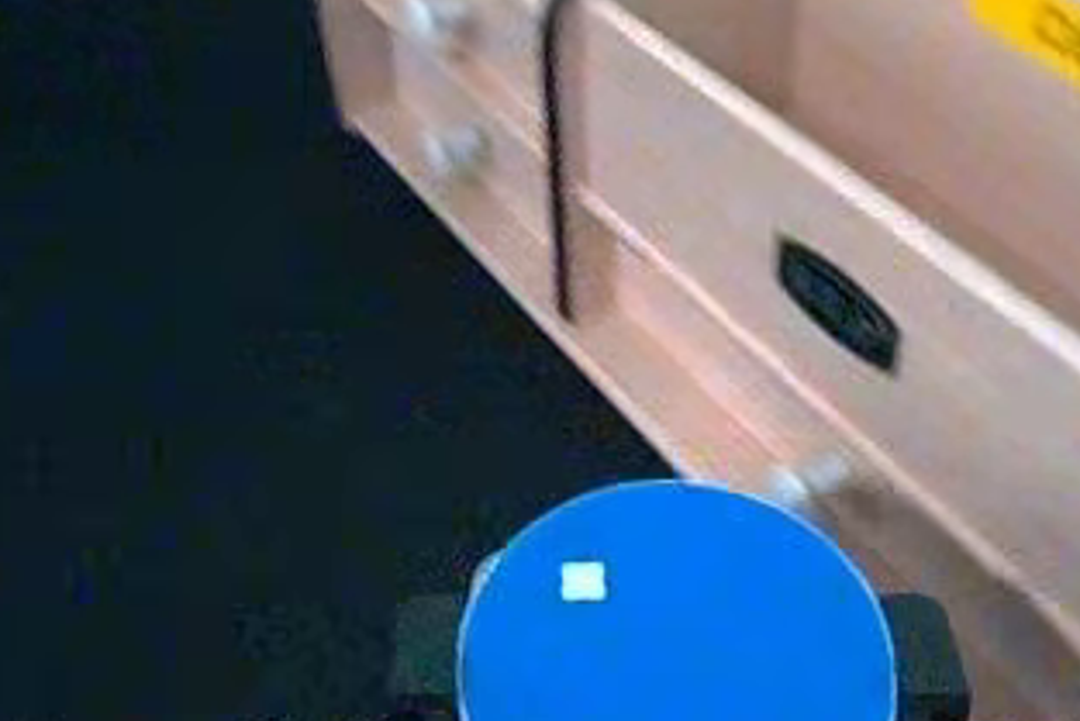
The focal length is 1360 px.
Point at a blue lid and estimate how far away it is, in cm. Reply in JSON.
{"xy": [674, 657], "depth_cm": 14.2}
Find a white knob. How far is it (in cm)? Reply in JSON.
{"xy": [436, 18], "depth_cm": 31.7}
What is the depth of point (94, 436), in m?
0.304
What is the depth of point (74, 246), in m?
0.355
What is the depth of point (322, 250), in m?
0.353
